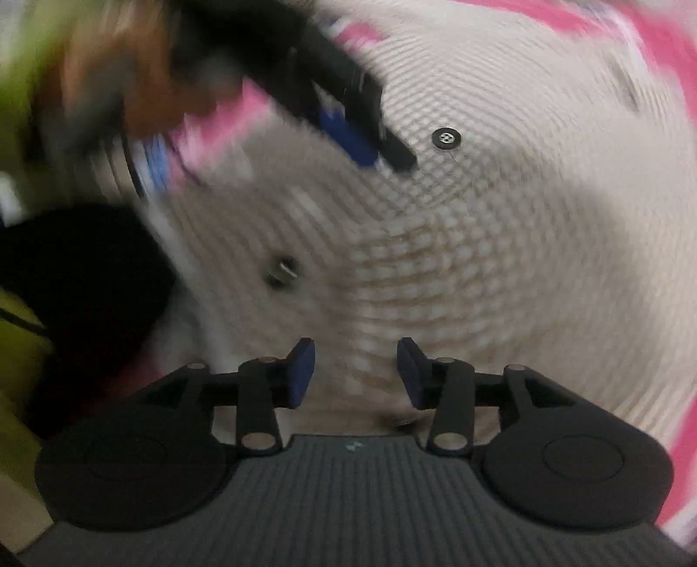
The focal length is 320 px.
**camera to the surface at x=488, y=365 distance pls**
179 millimetres

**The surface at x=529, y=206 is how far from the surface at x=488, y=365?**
133 millimetres

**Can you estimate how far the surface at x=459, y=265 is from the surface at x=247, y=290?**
163 millimetres

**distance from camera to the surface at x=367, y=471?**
53 millimetres

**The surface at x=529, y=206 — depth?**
222 millimetres

